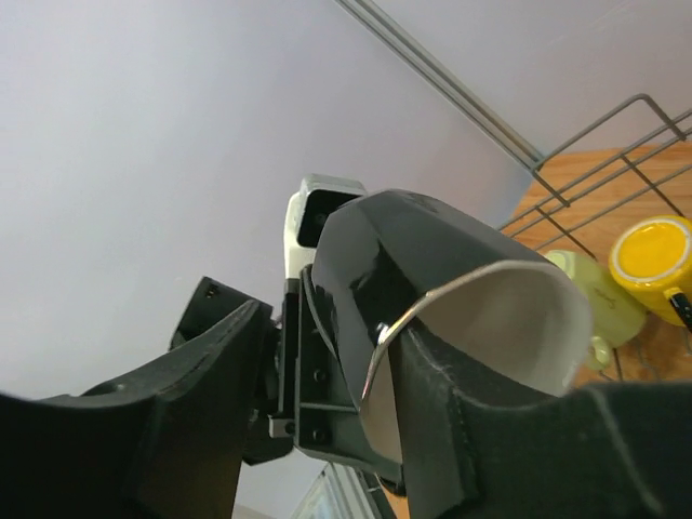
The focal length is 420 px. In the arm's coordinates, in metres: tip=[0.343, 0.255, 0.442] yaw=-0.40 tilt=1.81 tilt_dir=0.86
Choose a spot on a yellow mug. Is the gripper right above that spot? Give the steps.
Yellow mug: pixel (650, 262)
Going straight down, the gripper lands at: (340, 322)
Error right in the image ≈ 0.112 m
Error up in the image ≈ 0.228 m
Image right, in the arm's axes = (cos(yaw), sin(yaw)) = (cos(-0.40), sin(-0.40)) = (0.921, -0.389)
Image up, in the arm's axes = (-sin(yaw), cos(yaw)) = (0.389, 0.921)
Move = error right · image right + error up · image up = 0.112 · (0.921, -0.389) + 0.228 · (0.389, 0.921) = (0.192, 0.166) m
Goal = tip + move = (0.343, 0.255) + (0.192, 0.166) = (0.535, 0.421) m
Distance to move = √(0.192² + 0.166²) = 0.254 m
Lined up (within 0.02 m)? 0.254 ≥ 0.02, so no
